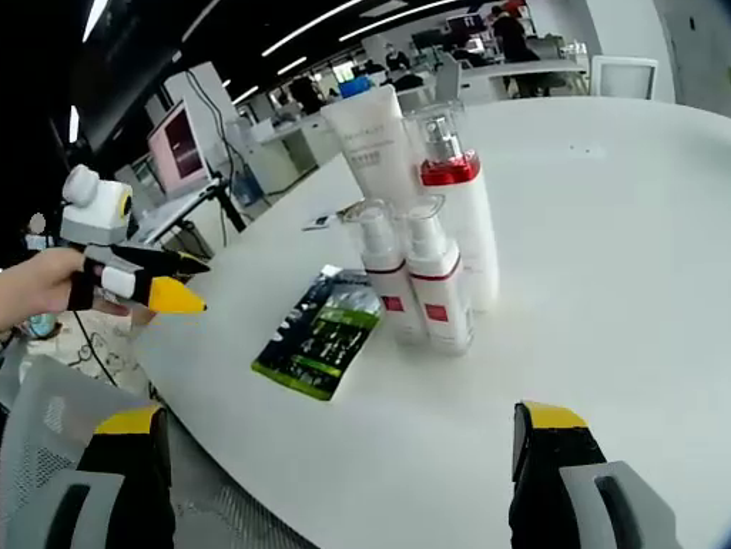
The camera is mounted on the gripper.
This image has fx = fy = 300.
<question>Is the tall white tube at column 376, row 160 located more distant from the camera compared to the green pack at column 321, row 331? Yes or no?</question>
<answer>No.</answer>
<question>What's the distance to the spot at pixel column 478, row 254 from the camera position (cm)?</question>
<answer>20.4</answer>
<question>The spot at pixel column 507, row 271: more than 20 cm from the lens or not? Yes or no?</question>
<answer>Yes.</answer>
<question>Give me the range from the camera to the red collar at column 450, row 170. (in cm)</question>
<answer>17.4</answer>
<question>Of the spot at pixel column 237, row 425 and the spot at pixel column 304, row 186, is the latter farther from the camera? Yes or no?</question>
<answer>Yes.</answer>
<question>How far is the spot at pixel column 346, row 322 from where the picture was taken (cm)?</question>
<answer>29.0</answer>
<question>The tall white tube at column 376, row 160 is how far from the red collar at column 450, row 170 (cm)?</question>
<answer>5.6</answer>
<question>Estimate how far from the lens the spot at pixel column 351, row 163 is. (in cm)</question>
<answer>21.4</answer>
